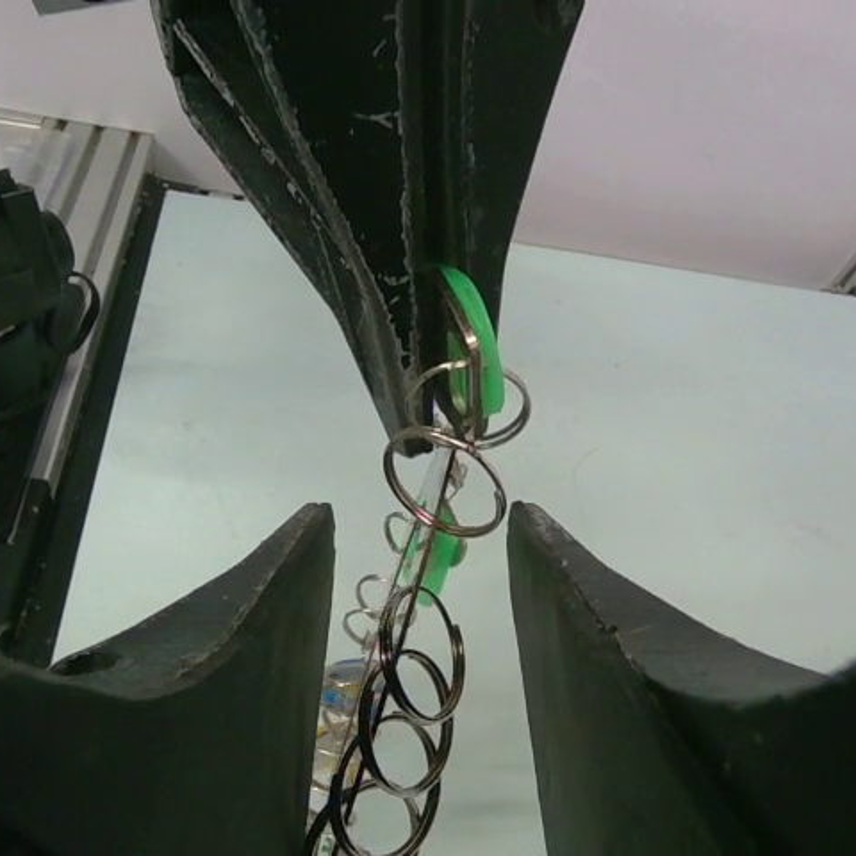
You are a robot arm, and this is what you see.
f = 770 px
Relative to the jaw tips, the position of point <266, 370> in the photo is higher.
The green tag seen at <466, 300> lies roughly 5.7 centimeters from the fingertips.
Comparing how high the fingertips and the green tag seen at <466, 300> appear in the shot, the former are lower.
